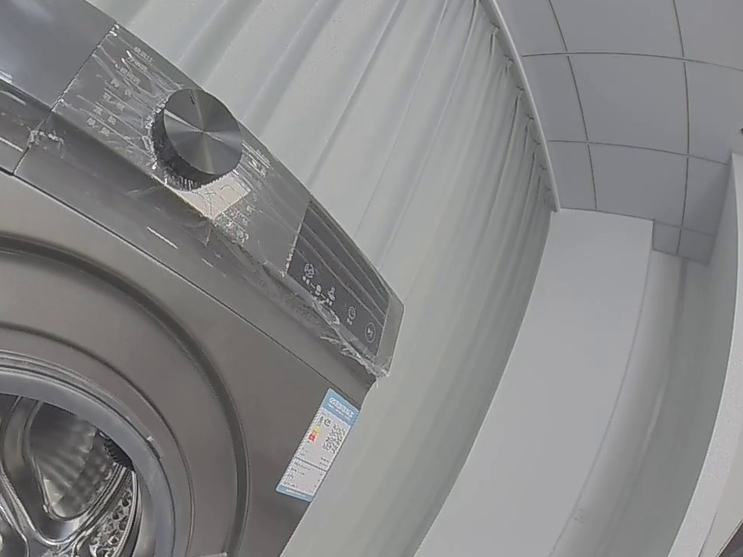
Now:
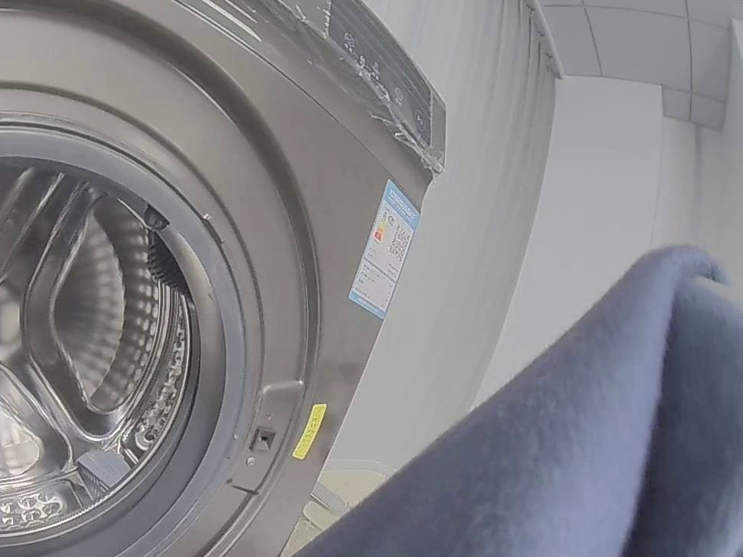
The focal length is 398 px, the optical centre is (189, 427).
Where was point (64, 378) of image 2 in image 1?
[30, 487]
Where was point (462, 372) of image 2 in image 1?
[424, 493]
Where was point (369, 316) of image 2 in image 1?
[295, 502]
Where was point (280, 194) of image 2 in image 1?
[220, 414]
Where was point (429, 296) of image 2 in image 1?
[397, 422]
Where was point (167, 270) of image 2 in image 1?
[117, 457]
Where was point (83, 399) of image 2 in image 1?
[45, 505]
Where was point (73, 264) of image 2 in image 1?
hidden
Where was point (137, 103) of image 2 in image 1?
[102, 343]
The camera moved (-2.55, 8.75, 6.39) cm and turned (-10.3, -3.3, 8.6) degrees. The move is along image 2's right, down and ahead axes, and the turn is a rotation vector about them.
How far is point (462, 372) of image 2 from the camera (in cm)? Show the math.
Match in image 1: (424, 493)
Lens distortion: too large to triangulate
Estimated depth ≈ 177.5 cm
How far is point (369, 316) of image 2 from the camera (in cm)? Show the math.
Match in image 1: (295, 502)
Lens distortion: too large to triangulate
Estimated depth ≈ 34.0 cm
